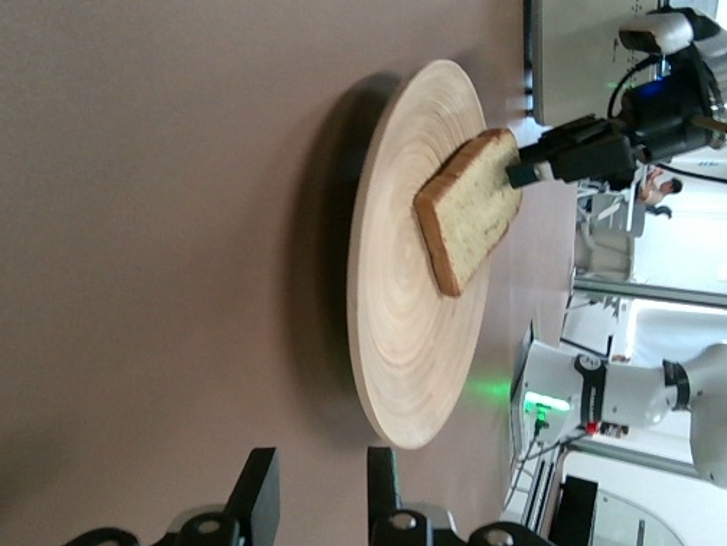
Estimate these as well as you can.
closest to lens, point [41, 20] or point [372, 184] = point [41, 20]
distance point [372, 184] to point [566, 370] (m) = 0.805
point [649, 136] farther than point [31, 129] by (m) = 0.326
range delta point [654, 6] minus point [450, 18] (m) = 0.167
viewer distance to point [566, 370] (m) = 1.017
